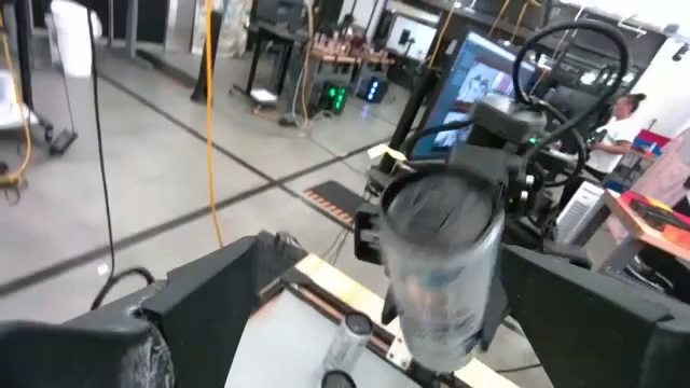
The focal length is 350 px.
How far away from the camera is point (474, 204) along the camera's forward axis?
161 millimetres

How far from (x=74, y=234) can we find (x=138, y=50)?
3.718m

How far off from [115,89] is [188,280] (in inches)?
167.14

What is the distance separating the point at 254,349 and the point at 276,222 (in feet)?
6.162

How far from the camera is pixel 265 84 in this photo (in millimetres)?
4676

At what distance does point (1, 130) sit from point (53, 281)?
4.209 feet

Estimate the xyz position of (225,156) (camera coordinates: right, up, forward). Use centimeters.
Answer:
(-107.7, 35.7, 307.9)

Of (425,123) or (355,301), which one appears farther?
(425,123)

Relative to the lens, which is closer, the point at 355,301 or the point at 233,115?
the point at 355,301

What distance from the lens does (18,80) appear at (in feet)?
7.285

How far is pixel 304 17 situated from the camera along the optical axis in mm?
4055

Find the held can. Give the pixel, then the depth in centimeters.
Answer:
(442, 259), 15.1 centimeters

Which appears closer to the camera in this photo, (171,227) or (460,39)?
(460,39)

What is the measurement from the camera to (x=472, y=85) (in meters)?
1.142

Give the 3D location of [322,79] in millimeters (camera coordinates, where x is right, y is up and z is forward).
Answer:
(-336, 1592, 4704)

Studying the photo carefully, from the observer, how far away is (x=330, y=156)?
3836mm

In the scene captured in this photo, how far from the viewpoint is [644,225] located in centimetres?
183.8

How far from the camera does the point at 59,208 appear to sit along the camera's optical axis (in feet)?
6.340
